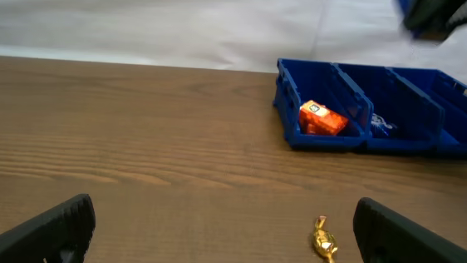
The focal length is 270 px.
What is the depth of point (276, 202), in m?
0.308
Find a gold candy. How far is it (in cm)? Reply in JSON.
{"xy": [325, 243], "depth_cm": 25.9}
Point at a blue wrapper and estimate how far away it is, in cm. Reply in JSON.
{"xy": [384, 130], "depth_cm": 40.1}
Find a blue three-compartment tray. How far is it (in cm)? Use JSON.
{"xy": [437, 110], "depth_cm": 35.8}
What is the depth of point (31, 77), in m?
0.518
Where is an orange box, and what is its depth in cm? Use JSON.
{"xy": [321, 121], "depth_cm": 38.2}
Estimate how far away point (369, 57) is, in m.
0.579
